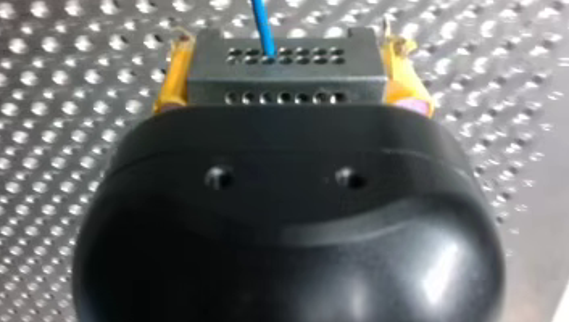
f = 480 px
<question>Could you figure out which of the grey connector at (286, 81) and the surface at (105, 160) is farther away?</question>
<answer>the surface at (105, 160)</answer>
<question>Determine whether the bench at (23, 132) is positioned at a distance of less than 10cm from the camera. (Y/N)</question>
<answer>N</answer>
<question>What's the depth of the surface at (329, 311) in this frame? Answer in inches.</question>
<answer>2.7in</answer>
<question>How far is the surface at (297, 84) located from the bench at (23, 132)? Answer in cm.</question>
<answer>23.4cm</answer>
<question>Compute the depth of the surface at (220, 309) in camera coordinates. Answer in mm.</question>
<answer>68mm</answer>
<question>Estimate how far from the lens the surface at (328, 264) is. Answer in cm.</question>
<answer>6.8cm</answer>
